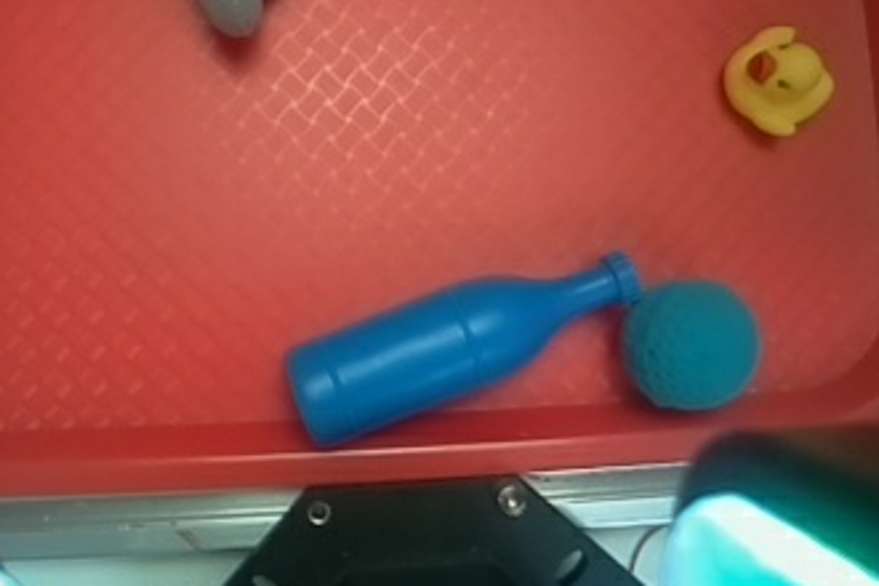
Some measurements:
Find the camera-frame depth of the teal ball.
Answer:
It's about 0.261 m away.
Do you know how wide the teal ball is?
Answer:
It measures about 0.041 m.
